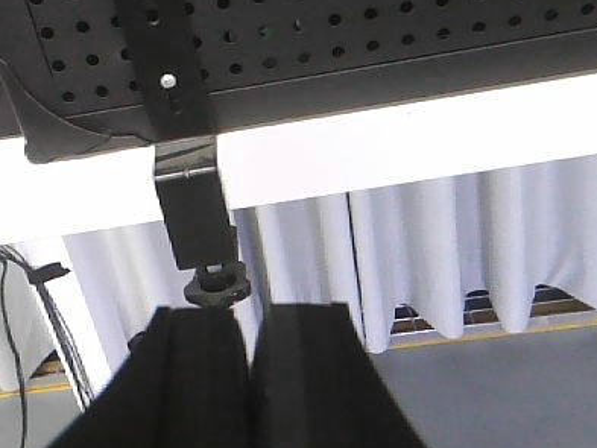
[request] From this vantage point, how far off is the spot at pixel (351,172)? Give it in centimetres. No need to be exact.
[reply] 35
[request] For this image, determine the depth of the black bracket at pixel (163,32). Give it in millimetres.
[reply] 326
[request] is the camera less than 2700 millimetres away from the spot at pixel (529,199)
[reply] Yep
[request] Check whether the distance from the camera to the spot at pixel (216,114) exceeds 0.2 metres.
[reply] Yep
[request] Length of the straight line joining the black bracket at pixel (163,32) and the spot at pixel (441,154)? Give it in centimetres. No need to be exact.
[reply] 14
